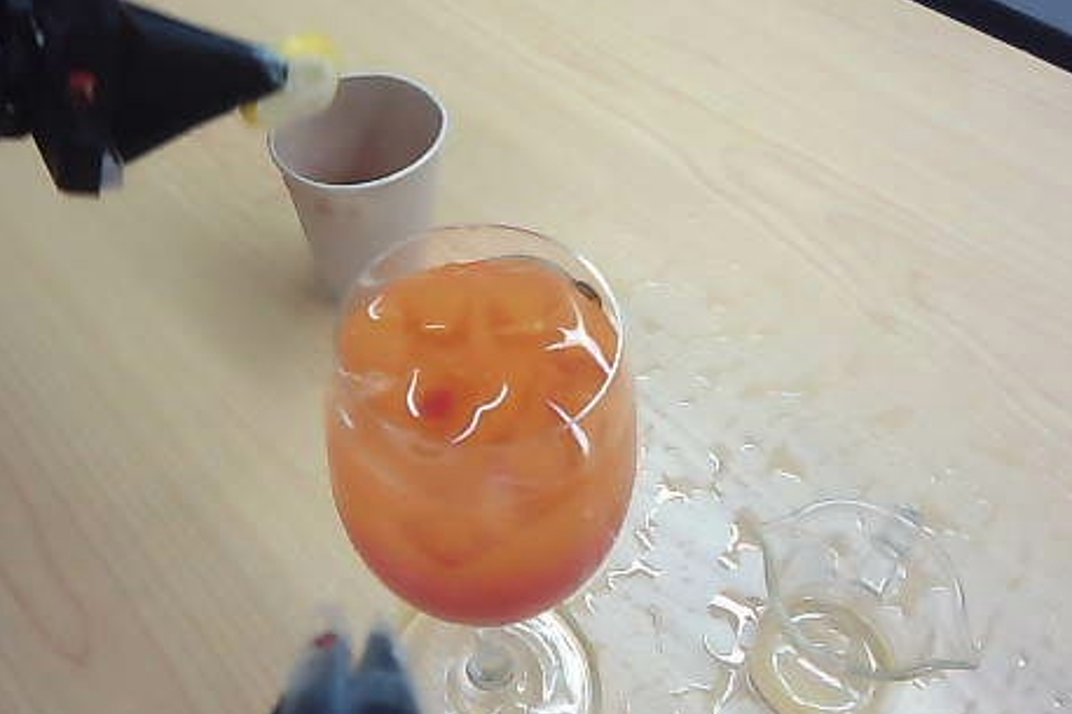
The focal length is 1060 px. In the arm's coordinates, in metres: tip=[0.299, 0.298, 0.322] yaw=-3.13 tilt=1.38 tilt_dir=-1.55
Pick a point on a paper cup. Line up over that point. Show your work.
Paper cup: pixel (338, 193)
Going straight down, the gripper lands: below the image
Error right in the image ≈ -0.048 m
Error up in the image ≈ 0.280 m
Image right, in the arm's axes = (cos(yaw), sin(yaw)) = (cos(-3.13), sin(-3.13)) = (-1.000, -0.012)
Image up, in the arm's axes = (-sin(yaw), cos(yaw)) = (0.012, -1.000)
Move = error right × image right + error up × image up = -0.048 × (-1.000, -0.012) + 0.280 × (0.012, -1.000) = (0.051, -0.279) m
Goal = tip + move = (0.299, 0.298) + (0.051, -0.279) = (0.350, 0.019) m
Distance to move = √(0.051² + (-0.279)²) = 0.284 m
Lined up before moving (within 0.02 m)? 0.284 ≥ 0.02, so no
